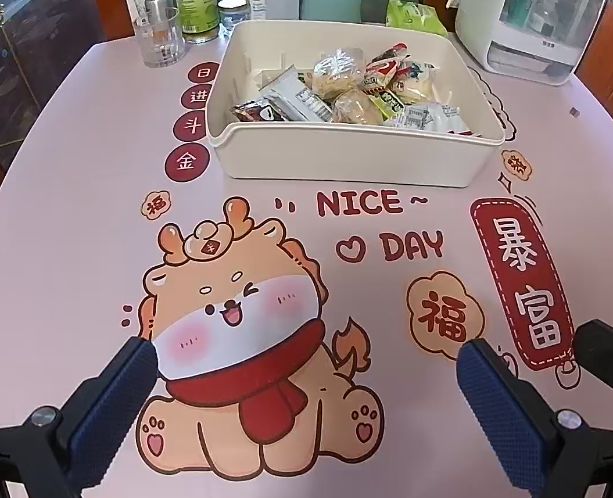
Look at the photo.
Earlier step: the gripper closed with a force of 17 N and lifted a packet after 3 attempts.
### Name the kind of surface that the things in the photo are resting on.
A table with a pink decorated cover

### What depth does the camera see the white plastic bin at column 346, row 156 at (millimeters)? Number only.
351

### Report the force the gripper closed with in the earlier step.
17 N

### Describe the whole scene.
An off-white bin holding assorted wrapped items sits on a pink surface printed with a cartoon animal, English words and Chinese characters. A clear cup, other containers and a white appliance stand toward the back. Two dark gripper fingers reach in from the lower left and right.

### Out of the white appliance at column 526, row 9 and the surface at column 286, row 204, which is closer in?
surface at column 286, row 204

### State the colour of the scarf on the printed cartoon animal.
The scarf is red.

